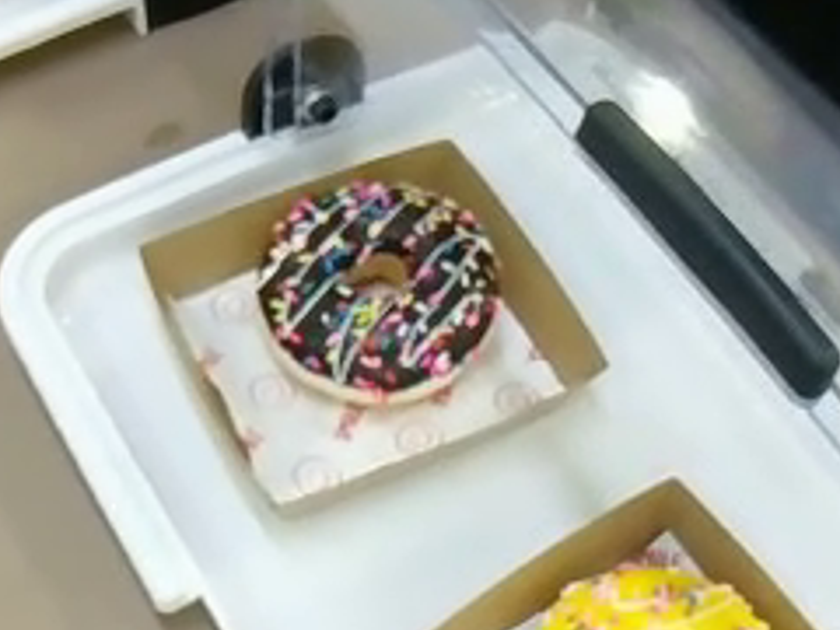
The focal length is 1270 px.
Input: Given a 0.04 m finger opening, is the sprinkled donut at [376, 285] too wide?
(a) No
(b) Yes
Output: (b) Yes
Input: Left or right: which way does the yellow donut at [631, 624] travel to reach the sprinkled donut at [376, 285] in this shot?
(a) left
(b) right
Output: (a) left
Input: Judging by the image, which way, down or up, should the yellow donut at [631, 624] go to reach the sprinkled donut at [376, 285]?
(a) down
(b) up
Output: (b) up
